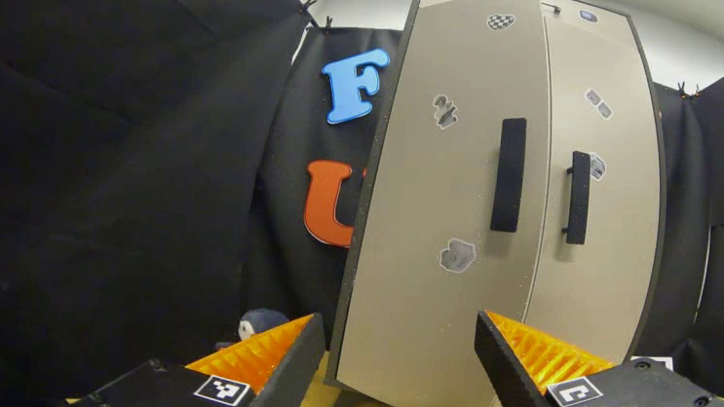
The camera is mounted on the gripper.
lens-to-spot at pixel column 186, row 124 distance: 67.4 cm
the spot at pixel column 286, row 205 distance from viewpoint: 98.3 cm
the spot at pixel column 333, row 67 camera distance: 104.2 cm
